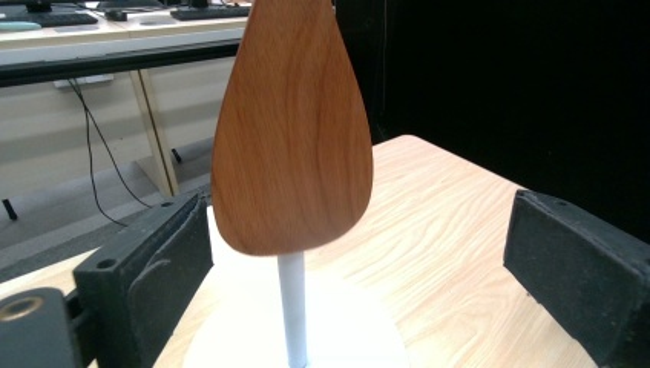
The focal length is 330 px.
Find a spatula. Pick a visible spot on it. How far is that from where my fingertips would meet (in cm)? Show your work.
Where the fingertips would meet: at (353, 206), depth ≈ 11.4 cm
Spatula: at (292, 131), depth ≈ 13.7 cm
Forward = object depth − fingertip depth = 13.7 − 11.4 = 2.3 cm
Right of the fingertips ≈ -2.3 cm
Down from the fingertips ≈ -2.9 cm
Total distance = √(forward² + right² + down²) = √(2.3² + (-2.3)² + (-2.9)²) = 4.4 cm
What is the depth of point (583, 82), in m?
1.042
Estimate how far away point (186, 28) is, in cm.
127.3
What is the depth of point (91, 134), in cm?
122.8
